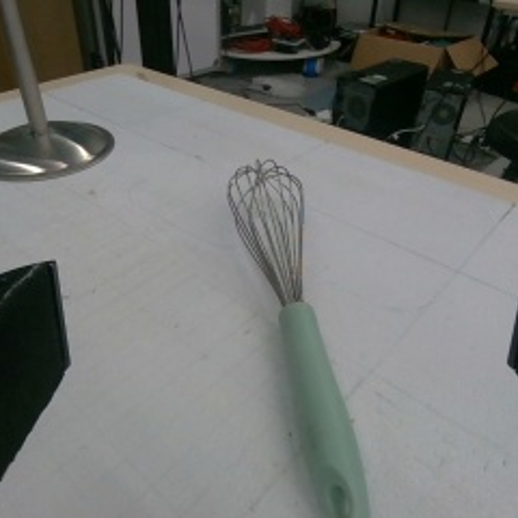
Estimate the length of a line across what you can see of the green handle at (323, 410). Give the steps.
Real size ≈ 2.0 cm
Opposite edges: (301, 416), (343, 406)
Size in the image = √((343 - 301)² + (416 - 406)²) = 43 px
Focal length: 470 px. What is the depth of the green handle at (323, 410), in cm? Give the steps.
Distance = focal length × real size / size in the image = 470 × 2.0 / 43 = 21.9 cm
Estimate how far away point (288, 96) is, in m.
2.538
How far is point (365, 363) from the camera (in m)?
0.270
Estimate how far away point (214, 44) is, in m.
2.667
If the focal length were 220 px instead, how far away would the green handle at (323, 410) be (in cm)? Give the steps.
Distance = focal length × real size / size in the image = 220 × 2.0 / 43 = 10.2 cm
